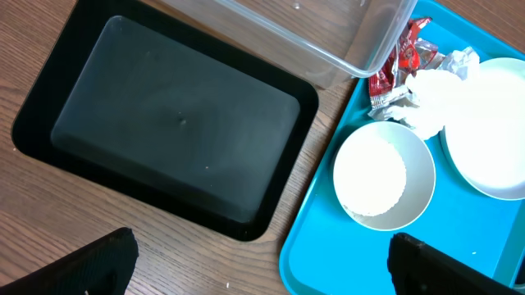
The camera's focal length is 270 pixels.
Splitting the image down the middle and listing items per half, on which half's list, left or right, does the teal tray @ (x=469, y=224) appear? right
Which side should I shove the small pale ceramic bowl @ (x=390, y=131) from, right or left, so it slides out of the frame across the more distant side edge? right
Someone sharing the camera's viewpoint is told to glance toward the white plate @ (x=484, y=135). With 12 o'clock straight ahead, should they glance nearer 3 o'clock or 9 o'clock? 3 o'clock
